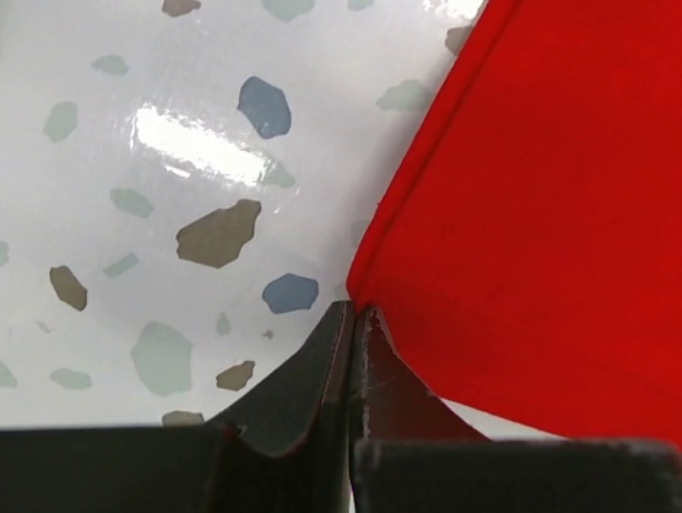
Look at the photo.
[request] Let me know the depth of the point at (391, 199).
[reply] Maybe 14.8 cm.
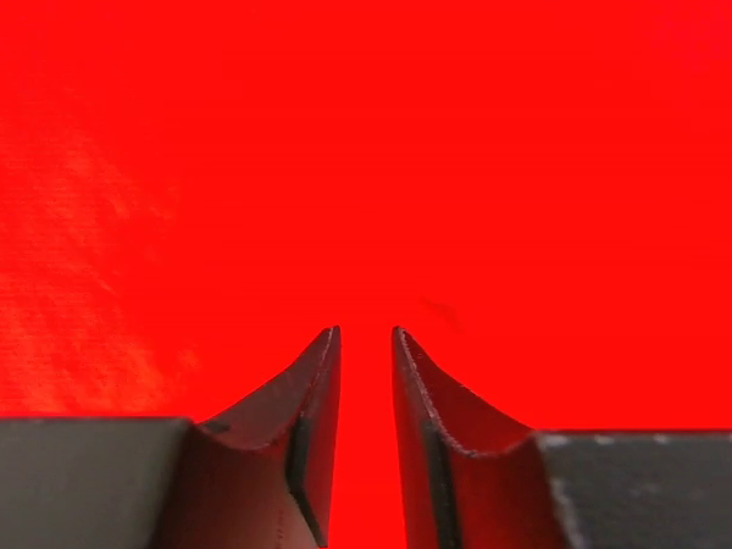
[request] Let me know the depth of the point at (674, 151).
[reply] Maybe 15.1 cm.
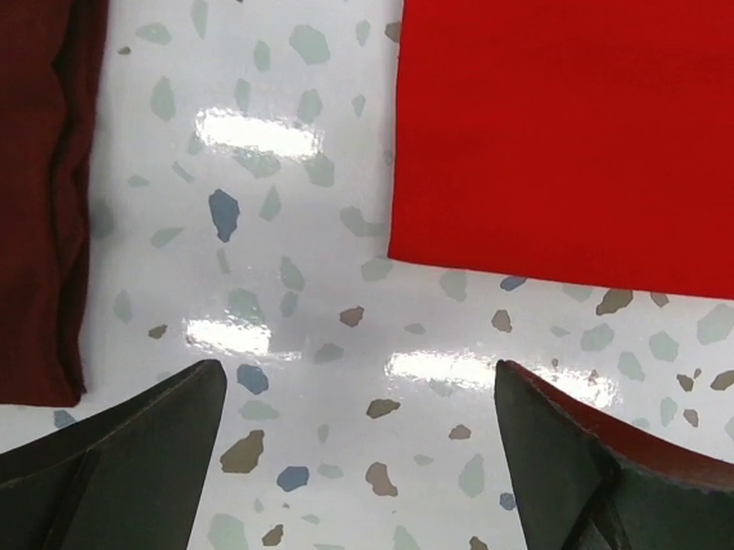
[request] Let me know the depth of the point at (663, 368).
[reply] Maybe 22.3 cm.
